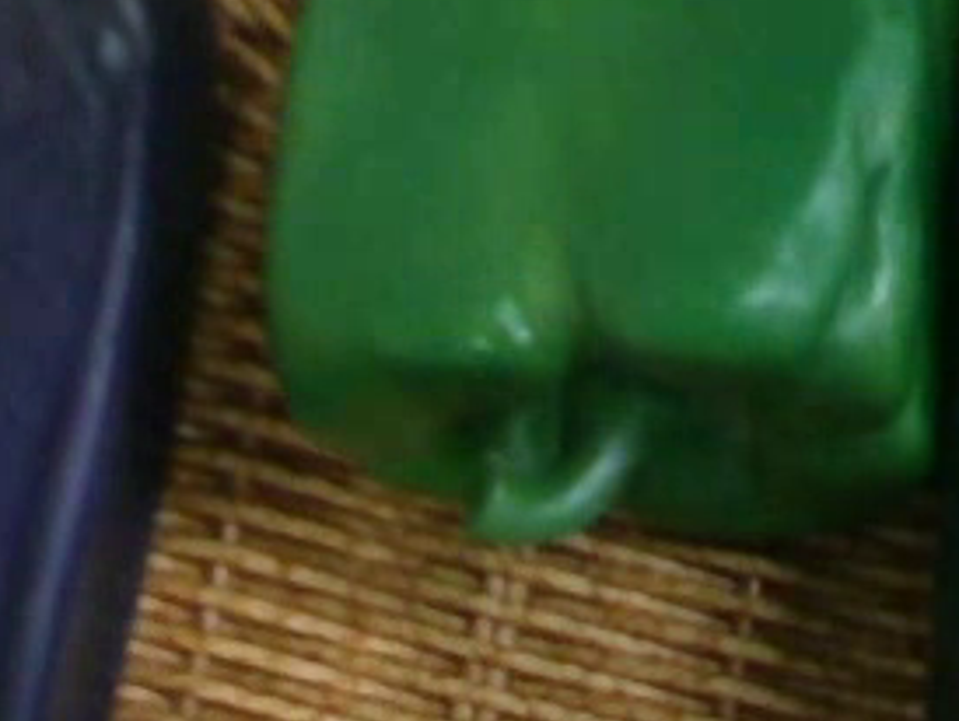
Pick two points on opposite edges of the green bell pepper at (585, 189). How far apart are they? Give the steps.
True size ≈ 6.1 cm
Opposite edges: (274, 189), (936, 189)
Size in pixels = 936 − 274 = 662 px
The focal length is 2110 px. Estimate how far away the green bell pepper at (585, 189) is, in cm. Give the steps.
Distance = focal length × true size / size in pixels = 2110 × 6.1 / 662 = 19.4 cm
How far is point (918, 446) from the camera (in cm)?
21.5
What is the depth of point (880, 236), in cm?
19.4
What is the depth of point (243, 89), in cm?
25.1
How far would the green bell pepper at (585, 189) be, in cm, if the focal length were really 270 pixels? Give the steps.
Distance = focal length × true size / size in pixels = 270 × 6.1 / 662 = 2.5 cm
